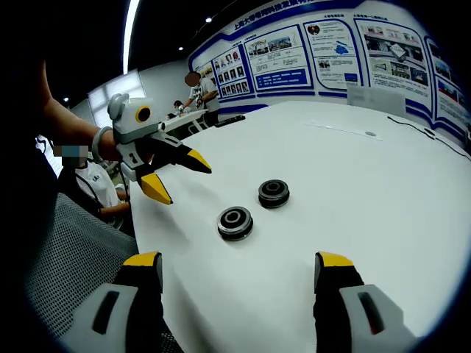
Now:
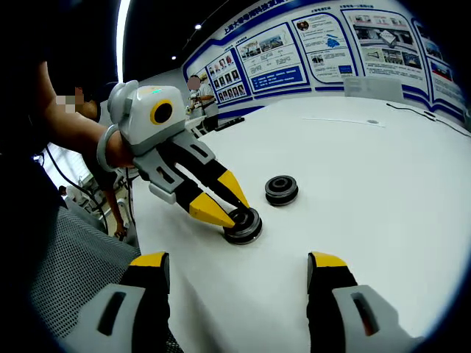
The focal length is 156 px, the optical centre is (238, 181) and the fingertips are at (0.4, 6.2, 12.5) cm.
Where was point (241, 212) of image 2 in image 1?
[234, 211]
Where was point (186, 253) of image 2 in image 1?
[178, 248]
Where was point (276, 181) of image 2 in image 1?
[269, 184]
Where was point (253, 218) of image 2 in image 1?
[245, 217]
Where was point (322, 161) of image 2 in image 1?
[316, 168]
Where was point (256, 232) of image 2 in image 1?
[247, 230]
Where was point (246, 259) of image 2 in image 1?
[237, 256]
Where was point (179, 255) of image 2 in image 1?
[172, 250]
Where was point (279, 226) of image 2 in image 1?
[270, 227]
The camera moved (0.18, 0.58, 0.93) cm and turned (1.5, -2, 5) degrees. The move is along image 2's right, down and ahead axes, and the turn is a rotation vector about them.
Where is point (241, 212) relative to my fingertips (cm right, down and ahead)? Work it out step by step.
In image 1: (234, 211)
Lens distortion: small
Corrected for the turn = (234, 211) rotated by (-1.5, 2, -5) degrees = (242, 215)
Shift in y = 215 - 212 = 3 px, too small to triangulate
Estimated depth: about 16.8 cm
Right of the camera = (x - centre x) * depth / focal length = (241 - 238) * 16.8 / 156 = 0.3 cm
Down from the camera = (y - centre y) * depth / focal length = (212 - 181) * 16.8 / 156 = 3.3 cm
From the fingertips = (right, down, depth) - fingertips = (0.3, 3.3, 16.8) - (0.4, 6.2, 12.5) = (-0.1, -2.9, 4.3) cm
If I closed now, would that point be between the fingertips? no
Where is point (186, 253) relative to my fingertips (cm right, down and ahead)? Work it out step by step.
In image 1: (178, 248)
Lens distortion: too large to triangulate
Estimated depth: about 16.6 cm
Right of the camera: about -6.2 cm
Down from the camera: about 8.6 cm
From the fingertips = (right, down, depth) - fingertips = (-6.2, 8.6, 16.6) - (0.4, 6.2, 12.5) = (-6.6, 2.4, 4.1) cm
If I closed now, would that point be between the fingertips? no
